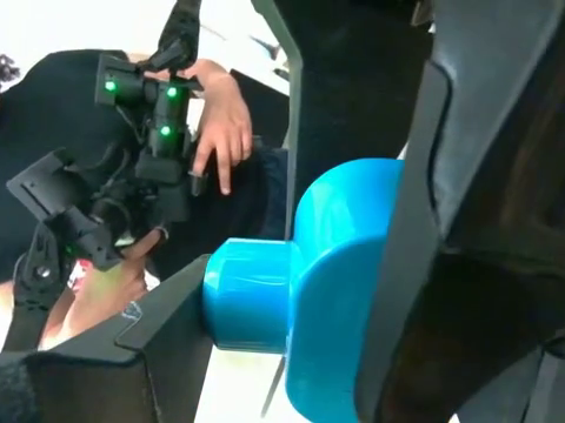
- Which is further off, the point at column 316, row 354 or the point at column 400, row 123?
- The point at column 400, row 123
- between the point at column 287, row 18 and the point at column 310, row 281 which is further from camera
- The point at column 287, row 18
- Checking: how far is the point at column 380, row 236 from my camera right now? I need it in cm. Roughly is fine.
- 6 centimetres
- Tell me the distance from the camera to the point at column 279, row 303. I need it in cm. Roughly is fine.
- 8 centimetres
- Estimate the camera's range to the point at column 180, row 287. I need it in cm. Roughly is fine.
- 8 centimetres
